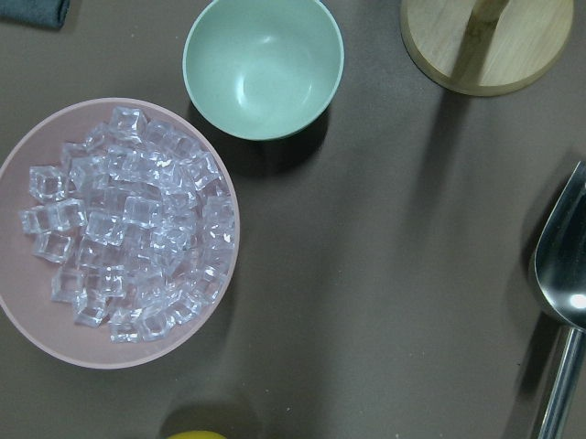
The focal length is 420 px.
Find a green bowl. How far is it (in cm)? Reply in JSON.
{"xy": [263, 59], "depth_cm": 40.3}
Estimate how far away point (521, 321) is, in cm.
36.8
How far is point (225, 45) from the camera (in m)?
0.390
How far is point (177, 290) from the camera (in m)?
0.347
